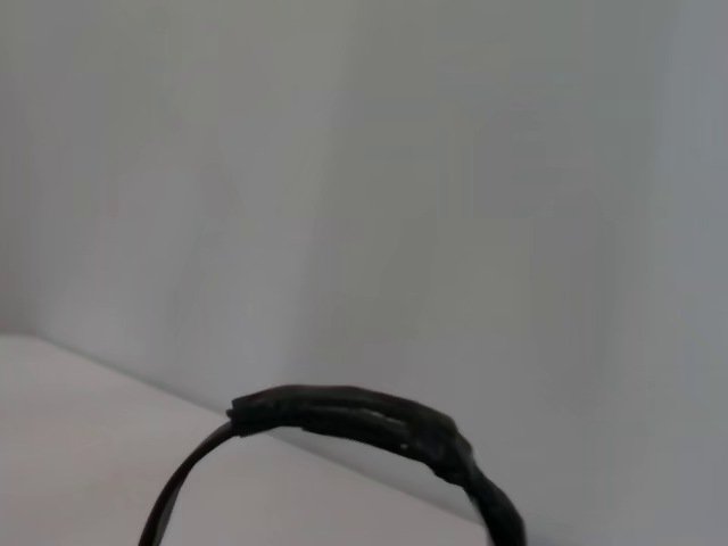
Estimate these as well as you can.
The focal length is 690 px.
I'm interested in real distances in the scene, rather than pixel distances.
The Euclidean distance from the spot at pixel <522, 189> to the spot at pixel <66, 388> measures 46.6 cm.
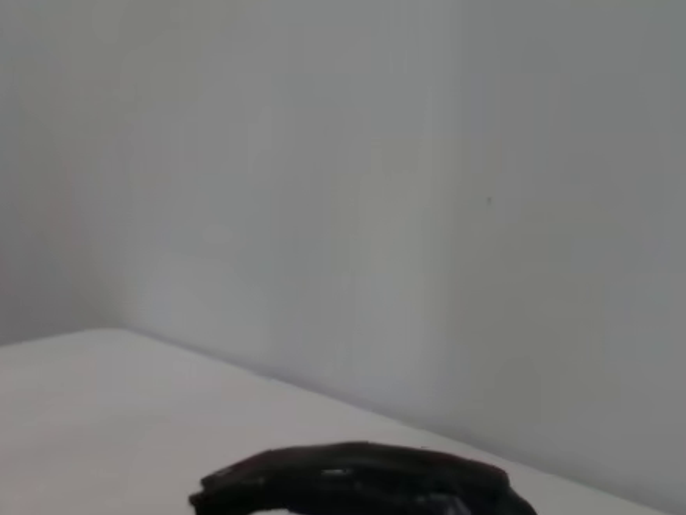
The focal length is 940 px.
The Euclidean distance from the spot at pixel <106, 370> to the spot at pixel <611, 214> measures 43.7 cm.
